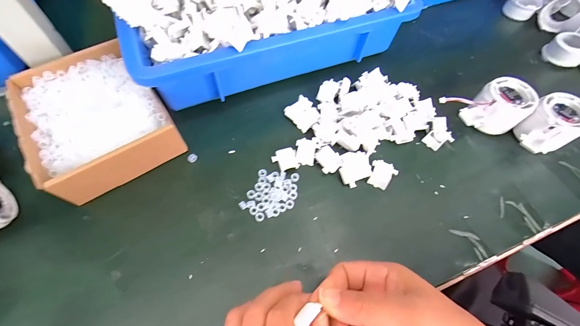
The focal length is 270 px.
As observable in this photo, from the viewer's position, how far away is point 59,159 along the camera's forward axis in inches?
10.94

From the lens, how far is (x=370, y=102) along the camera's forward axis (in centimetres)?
35.5

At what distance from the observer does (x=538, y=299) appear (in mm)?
190

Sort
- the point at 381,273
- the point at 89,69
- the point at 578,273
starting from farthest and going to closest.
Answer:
the point at 578,273, the point at 89,69, the point at 381,273

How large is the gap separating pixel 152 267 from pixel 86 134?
0.17 metres

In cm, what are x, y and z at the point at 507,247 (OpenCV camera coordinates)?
(23.4, 9.0, 28.7)

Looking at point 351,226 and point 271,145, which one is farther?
point 271,145

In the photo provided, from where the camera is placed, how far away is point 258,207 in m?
0.29

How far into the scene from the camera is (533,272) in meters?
0.96

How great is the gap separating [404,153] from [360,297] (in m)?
0.21

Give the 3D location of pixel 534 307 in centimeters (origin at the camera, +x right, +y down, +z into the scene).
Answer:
(17.0, 10.1, 18.6)

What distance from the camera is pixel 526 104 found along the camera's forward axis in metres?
0.32

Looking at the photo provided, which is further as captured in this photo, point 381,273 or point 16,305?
point 16,305

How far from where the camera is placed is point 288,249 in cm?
27.8

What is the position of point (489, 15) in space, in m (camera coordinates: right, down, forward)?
(0.389, -0.287, 0.521)

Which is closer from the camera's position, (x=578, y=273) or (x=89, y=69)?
(x=89, y=69)

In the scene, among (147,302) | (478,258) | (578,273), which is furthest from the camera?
(578,273)

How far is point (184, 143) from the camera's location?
32.7 centimetres

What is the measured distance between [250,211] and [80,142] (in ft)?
0.66

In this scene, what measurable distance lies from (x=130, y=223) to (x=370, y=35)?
37.8 centimetres

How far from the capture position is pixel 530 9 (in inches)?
18.05

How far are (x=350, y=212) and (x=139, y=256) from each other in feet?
0.74

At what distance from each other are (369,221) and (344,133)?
109mm
